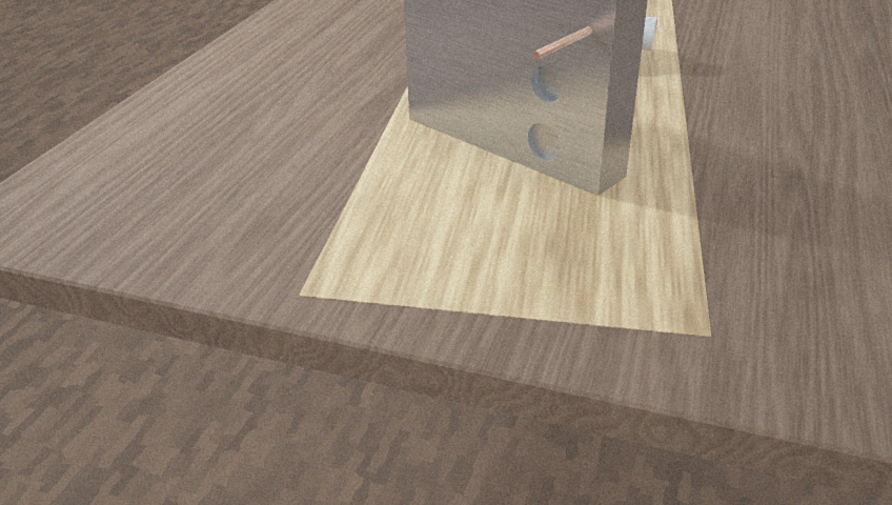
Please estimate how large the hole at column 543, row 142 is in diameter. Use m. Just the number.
0.030
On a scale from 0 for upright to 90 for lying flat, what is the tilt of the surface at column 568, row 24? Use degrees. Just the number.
0
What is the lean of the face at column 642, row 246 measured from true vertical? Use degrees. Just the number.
90
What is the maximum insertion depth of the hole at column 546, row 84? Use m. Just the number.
0.008
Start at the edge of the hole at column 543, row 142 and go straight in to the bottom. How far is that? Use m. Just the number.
0.005
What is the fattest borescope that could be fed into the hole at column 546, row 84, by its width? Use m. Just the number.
0.027
